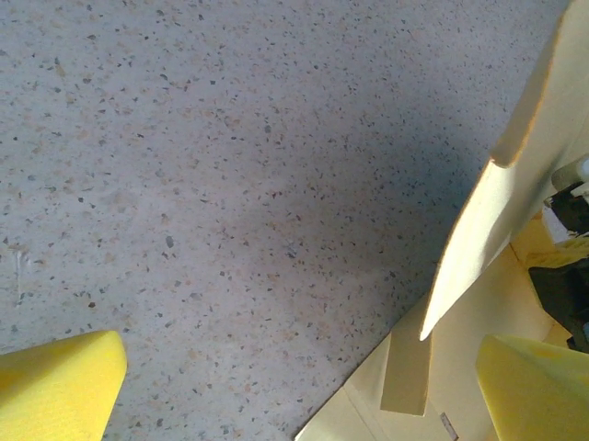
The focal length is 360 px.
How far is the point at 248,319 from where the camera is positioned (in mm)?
179

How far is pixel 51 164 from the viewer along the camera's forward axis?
153 millimetres

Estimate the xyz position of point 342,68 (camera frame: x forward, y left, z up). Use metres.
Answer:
(0.246, -0.033, 0.104)

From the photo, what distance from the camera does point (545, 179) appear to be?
182 millimetres

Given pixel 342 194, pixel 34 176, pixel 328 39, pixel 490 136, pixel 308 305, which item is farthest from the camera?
pixel 490 136

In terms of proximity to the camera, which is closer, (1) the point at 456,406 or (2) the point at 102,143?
(2) the point at 102,143

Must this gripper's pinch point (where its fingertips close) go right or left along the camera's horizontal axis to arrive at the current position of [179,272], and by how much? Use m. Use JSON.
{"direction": "left", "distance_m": 0.055}

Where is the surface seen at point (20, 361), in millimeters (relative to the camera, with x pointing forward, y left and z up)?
(73, 56, -29)

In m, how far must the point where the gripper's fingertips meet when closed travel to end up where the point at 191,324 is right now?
0.09

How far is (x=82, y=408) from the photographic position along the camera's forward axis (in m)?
0.08

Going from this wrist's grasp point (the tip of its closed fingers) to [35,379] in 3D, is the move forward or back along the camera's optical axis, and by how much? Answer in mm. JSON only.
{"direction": "back", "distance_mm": 27}

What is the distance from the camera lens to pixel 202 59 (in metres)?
0.20

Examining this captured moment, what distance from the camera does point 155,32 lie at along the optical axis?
7.39 inches

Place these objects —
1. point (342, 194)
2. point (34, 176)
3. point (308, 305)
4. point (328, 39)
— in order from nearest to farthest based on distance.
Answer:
point (34, 176) < point (308, 305) < point (342, 194) < point (328, 39)

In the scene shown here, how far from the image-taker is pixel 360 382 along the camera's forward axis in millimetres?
200

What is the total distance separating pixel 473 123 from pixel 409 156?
0.09 m

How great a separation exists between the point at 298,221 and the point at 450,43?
0.24m

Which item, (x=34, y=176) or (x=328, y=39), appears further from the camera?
(x=328, y=39)

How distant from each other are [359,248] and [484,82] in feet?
0.74

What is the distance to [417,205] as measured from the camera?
0.25 metres

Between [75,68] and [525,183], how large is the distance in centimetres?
21.1

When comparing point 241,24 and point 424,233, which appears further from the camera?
point 424,233

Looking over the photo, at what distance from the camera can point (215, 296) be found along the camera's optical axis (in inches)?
6.82

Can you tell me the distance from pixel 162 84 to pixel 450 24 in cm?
27.3

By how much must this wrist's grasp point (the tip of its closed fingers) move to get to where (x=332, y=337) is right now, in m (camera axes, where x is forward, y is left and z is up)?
(0.105, -0.020, -0.031)

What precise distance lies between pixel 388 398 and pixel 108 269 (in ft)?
0.51

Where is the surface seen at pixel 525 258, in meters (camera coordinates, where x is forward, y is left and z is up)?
(0.281, -0.183, -0.031)
